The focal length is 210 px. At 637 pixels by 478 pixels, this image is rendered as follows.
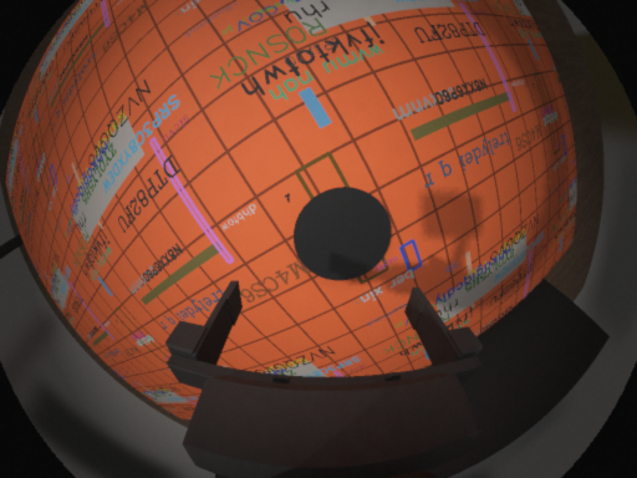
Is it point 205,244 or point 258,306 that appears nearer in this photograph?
point 205,244

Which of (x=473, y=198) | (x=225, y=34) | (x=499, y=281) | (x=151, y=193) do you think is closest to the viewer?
(x=225, y=34)

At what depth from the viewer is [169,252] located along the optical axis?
0.192 meters

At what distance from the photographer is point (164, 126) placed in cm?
14.3

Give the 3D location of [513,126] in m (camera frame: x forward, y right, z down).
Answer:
(0.155, 0.240, -0.139)

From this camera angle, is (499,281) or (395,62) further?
(499,281)

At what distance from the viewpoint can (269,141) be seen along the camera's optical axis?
0.161m

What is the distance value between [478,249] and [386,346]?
0.183m

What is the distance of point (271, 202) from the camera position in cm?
18.1

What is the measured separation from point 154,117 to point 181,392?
0.527 meters

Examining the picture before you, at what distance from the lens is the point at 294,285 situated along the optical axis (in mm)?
215

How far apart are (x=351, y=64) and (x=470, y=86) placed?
0.133m

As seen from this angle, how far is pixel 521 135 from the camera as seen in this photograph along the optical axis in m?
0.158

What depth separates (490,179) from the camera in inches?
7.14

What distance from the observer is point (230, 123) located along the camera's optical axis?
0.151m

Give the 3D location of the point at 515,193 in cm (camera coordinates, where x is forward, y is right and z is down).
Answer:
(18.9, 26.0, -6.0)

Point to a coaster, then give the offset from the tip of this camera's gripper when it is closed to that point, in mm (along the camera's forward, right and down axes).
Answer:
(342,233), offset (83, 17, -38)

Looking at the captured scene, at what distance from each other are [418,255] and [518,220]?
0.590 ft
